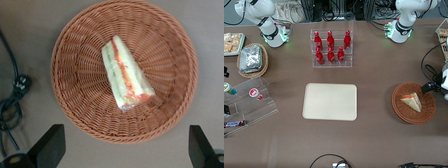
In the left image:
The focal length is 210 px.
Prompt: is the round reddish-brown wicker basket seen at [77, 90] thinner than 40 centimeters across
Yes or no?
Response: yes

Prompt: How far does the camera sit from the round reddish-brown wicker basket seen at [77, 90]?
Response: I'd say 18.3 inches.

